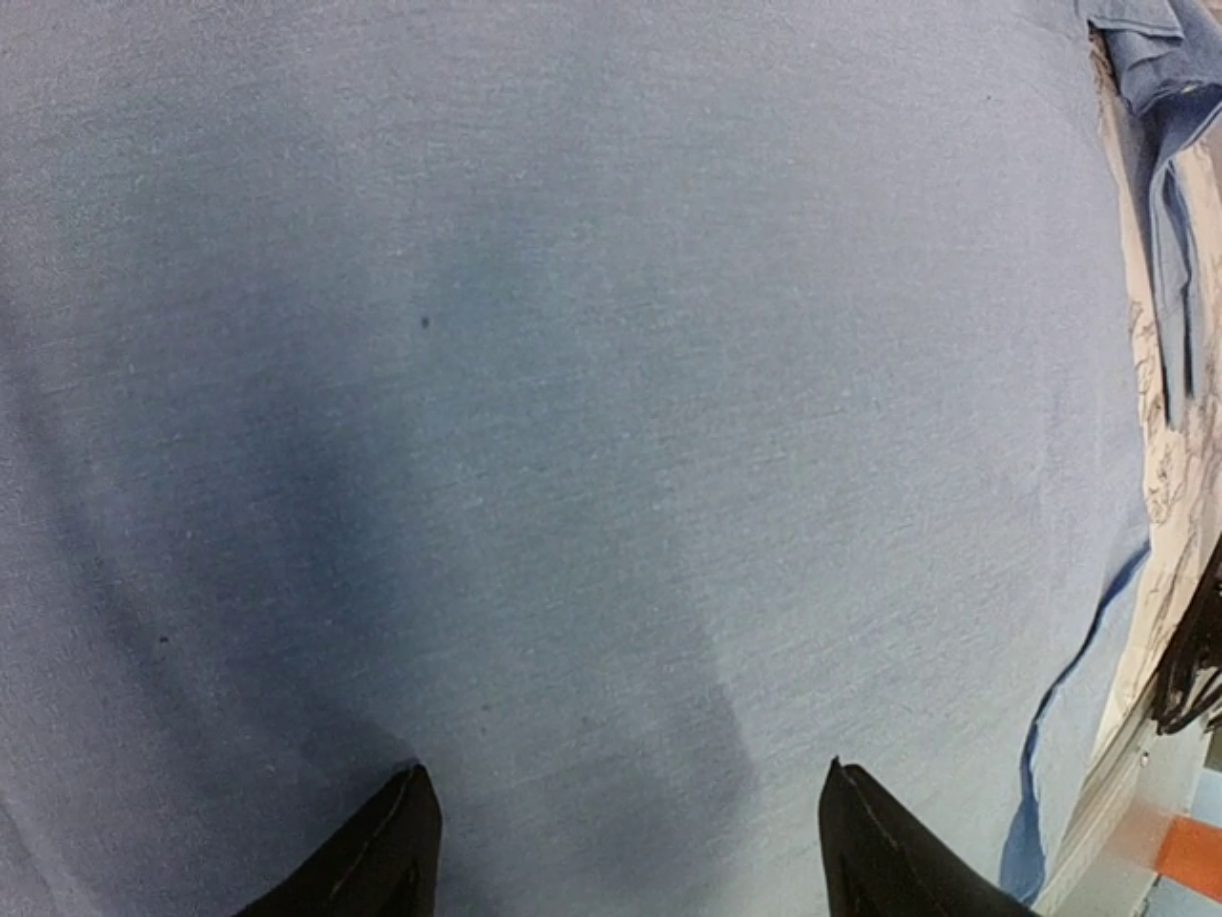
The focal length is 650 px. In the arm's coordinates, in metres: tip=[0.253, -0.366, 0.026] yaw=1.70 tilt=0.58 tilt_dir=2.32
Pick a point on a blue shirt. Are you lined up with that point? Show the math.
Blue shirt: at (575, 383)
Going straight down, the gripper lands at: (591, 765)
Gap right in the image ≈ -0.001 m
Gap up in the image ≈ 0.066 m
Image right, in the arm's axes = (cos(yaw), sin(yaw)) = (cos(1.70), sin(1.70)) = (-0.129, 0.992)
Image up, in the arm's axes = (-sin(yaw), cos(yaw)) = (-0.992, -0.129)
Move = gap right × image right + gap up × image up = -0.001 × (-0.129, 0.992) + 0.066 × (-0.992, -0.129) = (-0.065, -0.010) m
Goal = tip + move = (0.253, -0.366) + (-0.065, -0.010) = (0.188, -0.376) m
Distance to move = √((-0.065)² + (-0.010)²) = 0.066 m
Lined up (within 0.02 m)? 0.066 ≥ 0.02, so no
